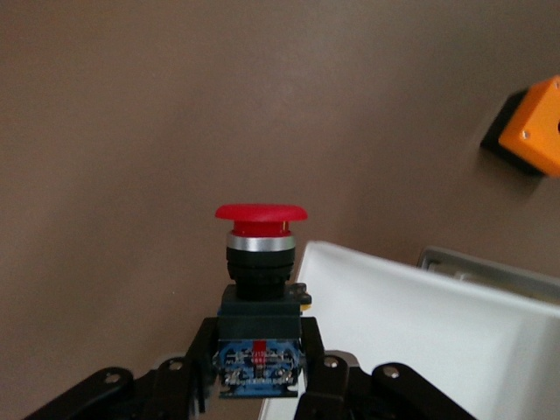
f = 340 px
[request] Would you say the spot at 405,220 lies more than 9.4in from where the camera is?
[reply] Yes.
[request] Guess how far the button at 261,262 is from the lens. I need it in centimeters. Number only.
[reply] 13.6
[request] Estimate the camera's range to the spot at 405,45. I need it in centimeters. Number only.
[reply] 38.8
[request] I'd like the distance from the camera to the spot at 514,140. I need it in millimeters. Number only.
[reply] 347
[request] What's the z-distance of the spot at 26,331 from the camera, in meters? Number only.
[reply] 0.394
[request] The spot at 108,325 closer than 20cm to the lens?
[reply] No.
